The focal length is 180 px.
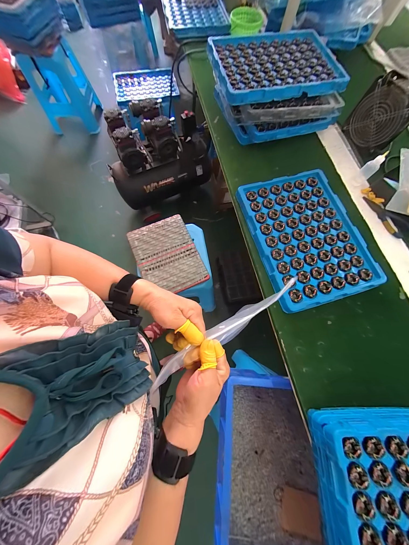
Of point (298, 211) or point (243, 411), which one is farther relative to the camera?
point (243, 411)

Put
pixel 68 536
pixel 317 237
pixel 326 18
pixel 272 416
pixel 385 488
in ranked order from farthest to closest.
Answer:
pixel 326 18 → pixel 272 416 → pixel 317 237 → pixel 385 488 → pixel 68 536

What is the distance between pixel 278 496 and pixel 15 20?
8.007 feet

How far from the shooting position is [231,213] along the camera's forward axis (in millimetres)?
1329

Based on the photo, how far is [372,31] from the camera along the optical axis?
0.76 m

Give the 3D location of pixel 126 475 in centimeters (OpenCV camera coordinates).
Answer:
(-6.8, 17.8, 15.9)

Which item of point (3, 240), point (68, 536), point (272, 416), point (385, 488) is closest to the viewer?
point (68, 536)

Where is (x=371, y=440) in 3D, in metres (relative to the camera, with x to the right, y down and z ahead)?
(0.291, 0.293, 0.315)

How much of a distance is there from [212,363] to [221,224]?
46.10 inches

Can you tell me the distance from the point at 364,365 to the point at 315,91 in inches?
30.08

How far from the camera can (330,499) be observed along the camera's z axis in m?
0.31

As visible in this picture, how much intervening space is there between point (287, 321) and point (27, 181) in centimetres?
216.6

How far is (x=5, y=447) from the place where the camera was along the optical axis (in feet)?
0.38

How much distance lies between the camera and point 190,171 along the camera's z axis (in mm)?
1185

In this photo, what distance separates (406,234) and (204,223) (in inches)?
40.88

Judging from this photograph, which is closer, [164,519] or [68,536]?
[68,536]

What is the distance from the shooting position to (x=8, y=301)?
5.96 inches

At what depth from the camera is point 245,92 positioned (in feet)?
1.68

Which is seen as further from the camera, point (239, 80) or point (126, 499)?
point (239, 80)

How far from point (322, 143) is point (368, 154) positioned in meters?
0.15

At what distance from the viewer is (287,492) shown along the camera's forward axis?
1.697 feet

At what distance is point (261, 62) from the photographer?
56.7cm

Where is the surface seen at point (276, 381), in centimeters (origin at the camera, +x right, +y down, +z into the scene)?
(19.5, 29.5, 48.7)
